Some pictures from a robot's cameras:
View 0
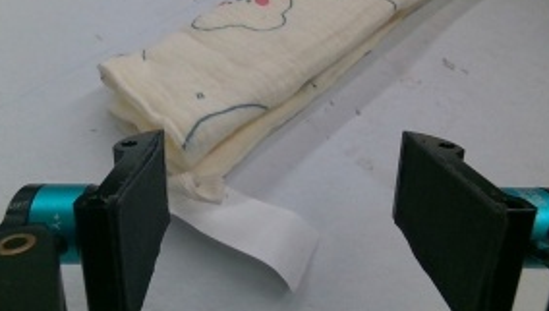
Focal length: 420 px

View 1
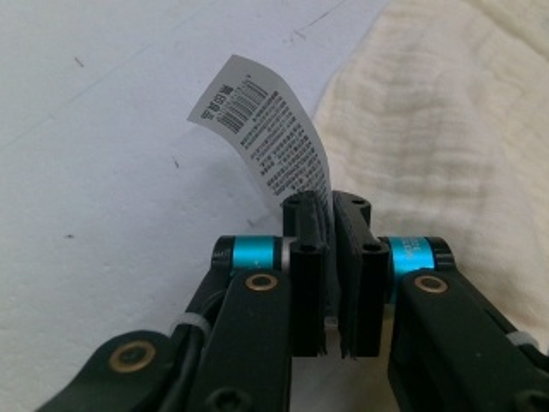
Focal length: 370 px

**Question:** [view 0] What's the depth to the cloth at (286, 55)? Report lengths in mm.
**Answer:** Roughly 192 millimeters.

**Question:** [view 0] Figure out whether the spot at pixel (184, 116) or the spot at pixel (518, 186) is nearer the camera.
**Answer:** The spot at pixel (184, 116).

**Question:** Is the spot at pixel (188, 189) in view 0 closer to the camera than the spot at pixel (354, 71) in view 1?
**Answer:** No.

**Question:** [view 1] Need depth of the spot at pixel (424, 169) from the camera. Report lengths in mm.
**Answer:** Roughly 120 millimeters.

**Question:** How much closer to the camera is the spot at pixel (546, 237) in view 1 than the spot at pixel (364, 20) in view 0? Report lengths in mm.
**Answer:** 108 millimeters.

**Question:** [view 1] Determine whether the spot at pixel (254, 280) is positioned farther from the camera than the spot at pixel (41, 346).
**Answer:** No.

